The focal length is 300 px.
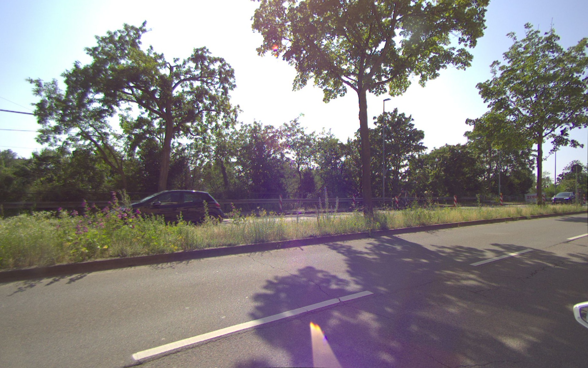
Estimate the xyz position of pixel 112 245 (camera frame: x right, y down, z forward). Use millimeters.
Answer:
(-4017, 1251, 6592)

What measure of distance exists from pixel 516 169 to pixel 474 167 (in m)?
16.4

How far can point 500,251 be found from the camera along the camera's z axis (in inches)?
280

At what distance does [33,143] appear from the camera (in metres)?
17.7

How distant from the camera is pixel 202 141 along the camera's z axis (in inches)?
914

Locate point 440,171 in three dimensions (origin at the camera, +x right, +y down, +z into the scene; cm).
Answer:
(1810, -171, 3774)

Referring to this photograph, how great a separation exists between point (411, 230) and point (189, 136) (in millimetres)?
17041

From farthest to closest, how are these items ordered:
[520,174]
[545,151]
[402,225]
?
1. [520,174]
2. [545,151]
3. [402,225]

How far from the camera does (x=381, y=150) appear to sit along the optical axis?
3207cm

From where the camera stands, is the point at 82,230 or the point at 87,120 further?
the point at 87,120

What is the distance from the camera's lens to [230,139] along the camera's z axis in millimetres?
24204

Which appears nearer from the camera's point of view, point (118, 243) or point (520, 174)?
point (118, 243)

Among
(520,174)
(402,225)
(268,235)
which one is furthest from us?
(520,174)

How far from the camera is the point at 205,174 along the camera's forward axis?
25701 mm

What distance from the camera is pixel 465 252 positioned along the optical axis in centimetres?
710

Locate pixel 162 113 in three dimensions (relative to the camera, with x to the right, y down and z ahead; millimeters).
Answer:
(-8363, -4357, 18841)

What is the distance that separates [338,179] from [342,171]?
0.82 meters

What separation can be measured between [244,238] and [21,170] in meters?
21.8

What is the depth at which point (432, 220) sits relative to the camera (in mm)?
11243

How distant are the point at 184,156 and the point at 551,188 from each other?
73266 millimetres

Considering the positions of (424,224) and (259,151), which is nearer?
(424,224)

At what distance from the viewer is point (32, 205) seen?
14.4m

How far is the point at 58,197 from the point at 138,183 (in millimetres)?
5163
